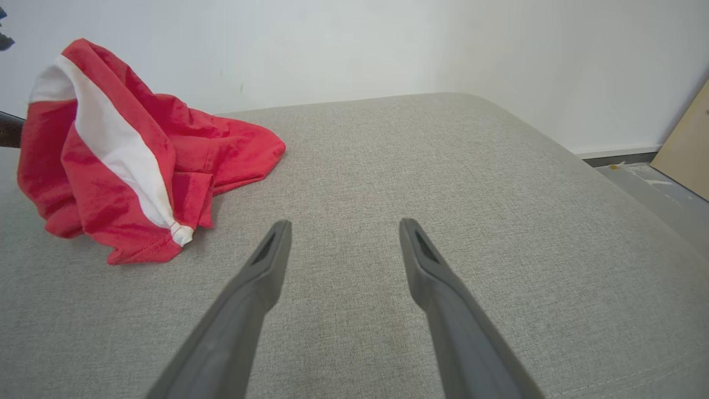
Operator: the spot at <443, 87> further than 440 mm from cam
Robot: yes
Operator: What distance is the spot at <132, 150> from the camera at? I need it in millimetres.
Robot: 210 mm
Operator: Order the spot at <644, 267> and the spot at <627, 148> by distance to the camera: which is closest?
Robot: the spot at <644, 267>
Operator: Depth estimate for the spot at <467, 367>, please. I need it in millimetres.
Robot: 61 mm
Operator: I want to know how far the spot at <575, 149> is from the camera. I need it in millimetres.
Robot: 804 mm
